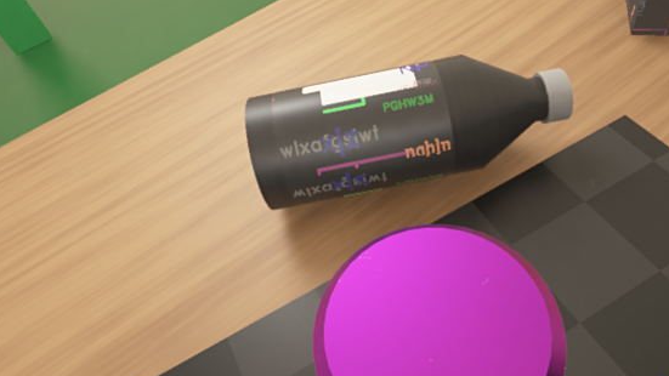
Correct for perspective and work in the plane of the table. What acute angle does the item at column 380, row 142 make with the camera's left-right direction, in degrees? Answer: about 6 deg
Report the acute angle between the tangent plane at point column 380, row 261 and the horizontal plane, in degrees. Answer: about 0 deg
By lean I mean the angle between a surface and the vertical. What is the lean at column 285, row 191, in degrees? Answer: about 5 deg
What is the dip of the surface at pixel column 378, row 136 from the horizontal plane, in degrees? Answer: about 48 deg
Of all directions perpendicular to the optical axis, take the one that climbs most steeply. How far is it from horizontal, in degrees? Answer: about 39 deg
